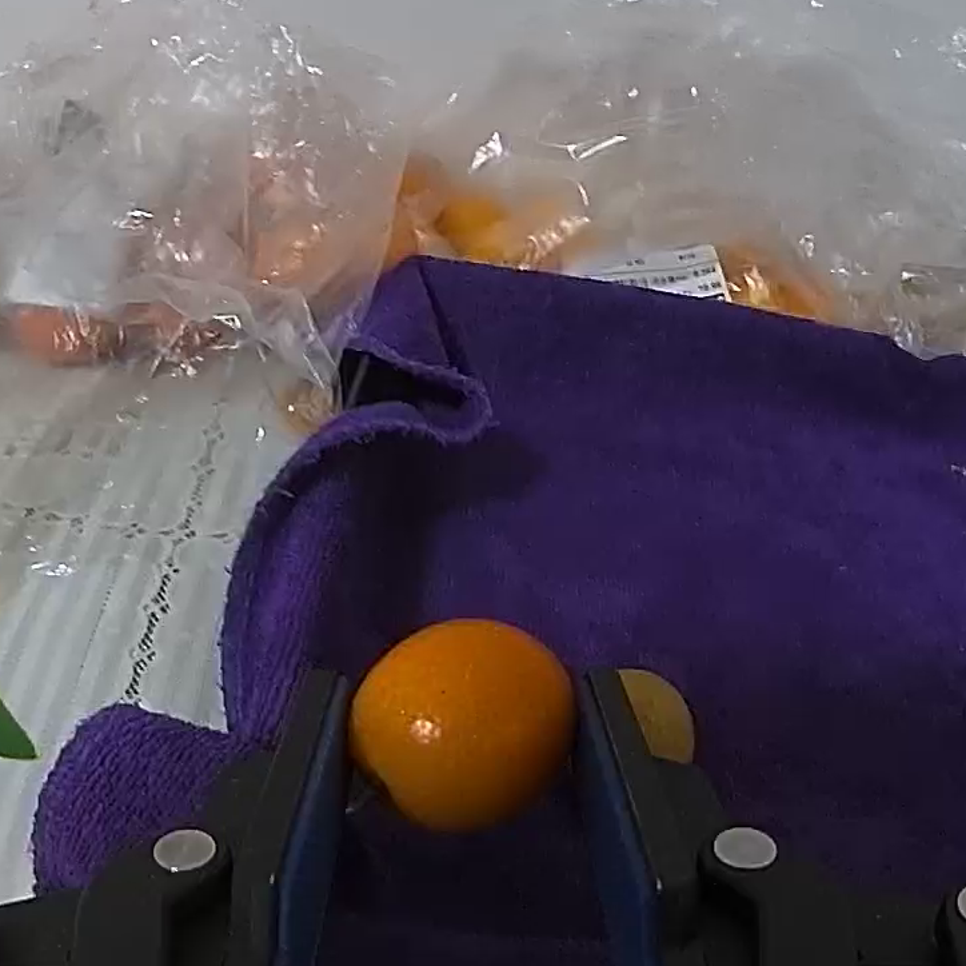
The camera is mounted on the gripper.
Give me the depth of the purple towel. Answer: about 20.8 centimetres
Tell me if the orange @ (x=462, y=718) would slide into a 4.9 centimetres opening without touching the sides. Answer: yes
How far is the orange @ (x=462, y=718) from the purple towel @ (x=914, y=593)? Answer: about 16.5 centimetres
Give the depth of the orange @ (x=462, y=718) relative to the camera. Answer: about 10.5 centimetres
